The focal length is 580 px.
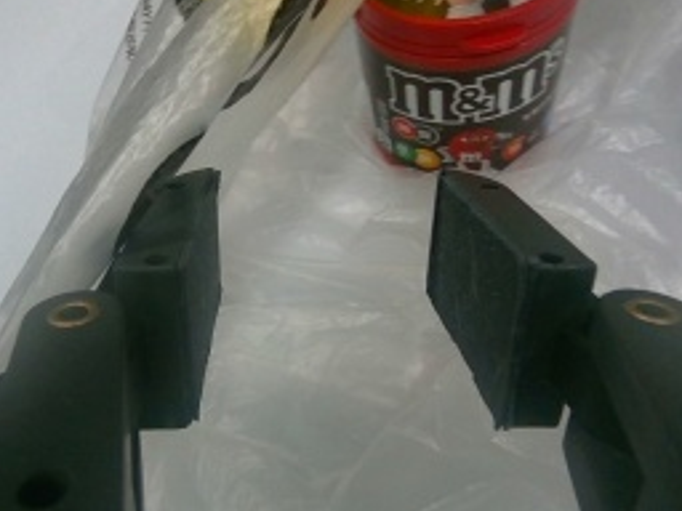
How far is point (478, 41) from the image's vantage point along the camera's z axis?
154mm

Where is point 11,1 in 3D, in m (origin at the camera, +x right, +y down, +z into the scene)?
(-0.200, -0.155, 0.328)

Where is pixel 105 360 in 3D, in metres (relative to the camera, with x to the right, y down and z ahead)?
(-0.027, 0.012, 0.065)

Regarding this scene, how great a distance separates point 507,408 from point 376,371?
97mm

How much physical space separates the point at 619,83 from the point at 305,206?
126mm

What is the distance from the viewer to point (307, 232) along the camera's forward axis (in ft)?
0.693

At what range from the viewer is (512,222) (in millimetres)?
90

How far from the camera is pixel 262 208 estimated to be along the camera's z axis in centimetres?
22.0

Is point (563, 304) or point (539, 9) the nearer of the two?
point (563, 304)

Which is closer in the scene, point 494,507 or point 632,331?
point 632,331

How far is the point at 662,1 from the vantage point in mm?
241

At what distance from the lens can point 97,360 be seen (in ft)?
0.213

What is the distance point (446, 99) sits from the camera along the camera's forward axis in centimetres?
17.2

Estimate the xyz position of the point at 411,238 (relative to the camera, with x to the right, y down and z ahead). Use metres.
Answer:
(0.024, -0.006, 0.204)

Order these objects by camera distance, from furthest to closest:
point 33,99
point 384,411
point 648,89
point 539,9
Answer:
point 33,99
point 648,89
point 384,411
point 539,9

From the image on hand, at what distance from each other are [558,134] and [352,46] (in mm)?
96

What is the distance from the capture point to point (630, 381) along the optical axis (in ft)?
0.222

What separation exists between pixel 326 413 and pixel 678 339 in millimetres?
122

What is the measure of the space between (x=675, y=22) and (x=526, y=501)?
0.191 metres

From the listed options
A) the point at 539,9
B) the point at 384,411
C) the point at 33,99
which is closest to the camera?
the point at 539,9

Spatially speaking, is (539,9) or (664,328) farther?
(539,9)

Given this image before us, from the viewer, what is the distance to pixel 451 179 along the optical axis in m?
0.105

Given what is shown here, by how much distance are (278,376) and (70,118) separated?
0.173 m
